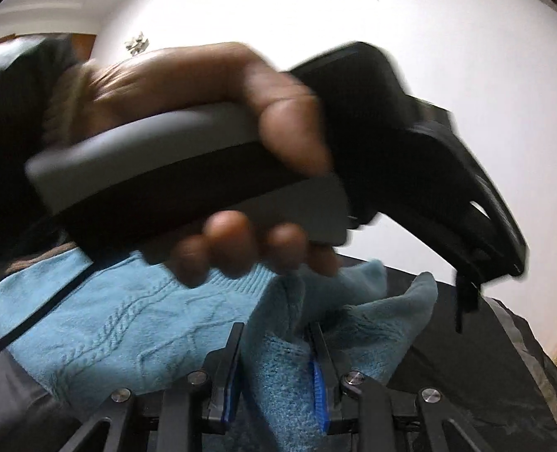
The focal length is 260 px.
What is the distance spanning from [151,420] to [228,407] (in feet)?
0.084

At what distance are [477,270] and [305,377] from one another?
103 millimetres

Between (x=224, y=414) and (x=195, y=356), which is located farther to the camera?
(x=195, y=356)

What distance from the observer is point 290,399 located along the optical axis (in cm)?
8.3

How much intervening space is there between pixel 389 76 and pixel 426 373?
0.269 metres

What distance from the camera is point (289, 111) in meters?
0.071

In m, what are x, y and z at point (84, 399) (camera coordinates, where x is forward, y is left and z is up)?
(0.106, 0.135, -0.112)

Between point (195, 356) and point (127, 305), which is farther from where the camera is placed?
point (127, 305)

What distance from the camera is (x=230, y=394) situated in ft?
0.224

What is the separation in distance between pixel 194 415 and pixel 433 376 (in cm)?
25.7

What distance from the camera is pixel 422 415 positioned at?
0.163 ft

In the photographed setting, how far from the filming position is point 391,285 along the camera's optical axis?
15.34 inches

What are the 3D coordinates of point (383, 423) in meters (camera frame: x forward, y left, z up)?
(0.048, -0.029, -0.051)

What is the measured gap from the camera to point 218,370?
0.079 m

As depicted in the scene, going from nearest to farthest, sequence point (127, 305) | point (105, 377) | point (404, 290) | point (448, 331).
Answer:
point (105, 377) < point (127, 305) < point (448, 331) < point (404, 290)

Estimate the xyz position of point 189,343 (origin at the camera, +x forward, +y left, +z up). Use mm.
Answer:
(177, 71, -91)

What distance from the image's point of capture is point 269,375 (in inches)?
3.51

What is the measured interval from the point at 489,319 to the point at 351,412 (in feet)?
1.502

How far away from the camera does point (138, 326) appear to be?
0.180 metres

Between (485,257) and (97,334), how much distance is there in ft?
0.902

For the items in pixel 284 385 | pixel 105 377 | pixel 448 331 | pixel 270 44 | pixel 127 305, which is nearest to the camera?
pixel 284 385

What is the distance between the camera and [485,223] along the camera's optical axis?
87mm

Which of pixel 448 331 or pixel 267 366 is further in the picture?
pixel 448 331
